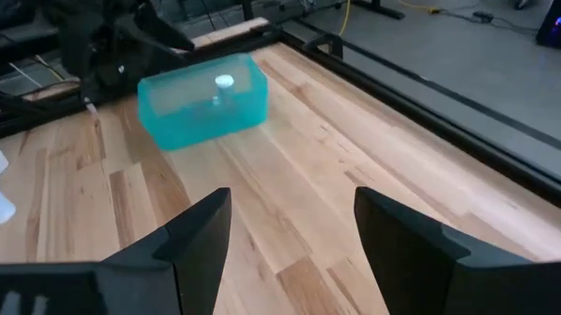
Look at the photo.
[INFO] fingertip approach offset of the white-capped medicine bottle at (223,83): 35 cm
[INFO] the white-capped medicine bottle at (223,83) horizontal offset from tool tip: left by 8 cm
